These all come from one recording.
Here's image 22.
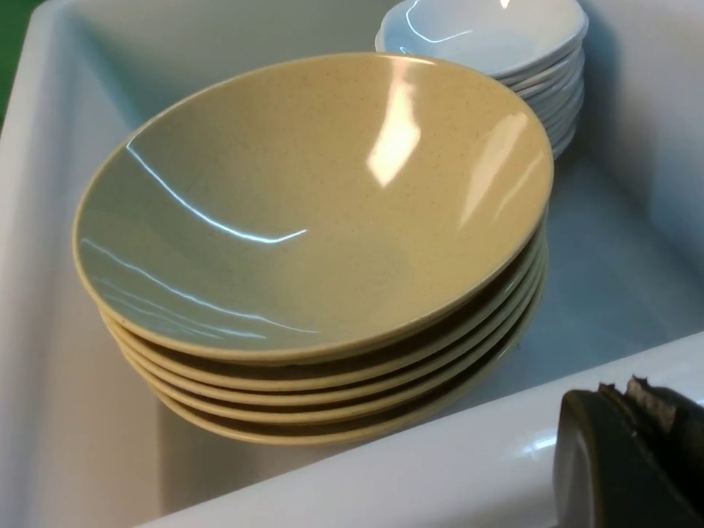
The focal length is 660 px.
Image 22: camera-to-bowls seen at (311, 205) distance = 15.4 in
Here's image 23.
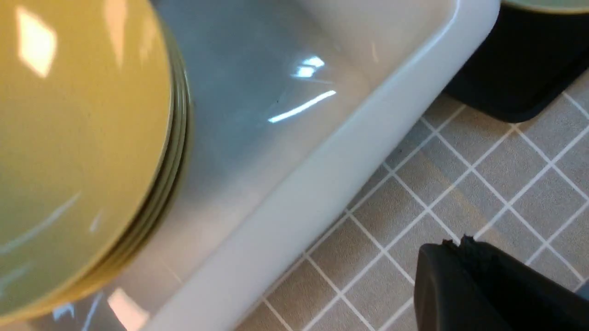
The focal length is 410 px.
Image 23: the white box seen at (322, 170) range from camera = 7.6 in
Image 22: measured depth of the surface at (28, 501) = 9.7 in
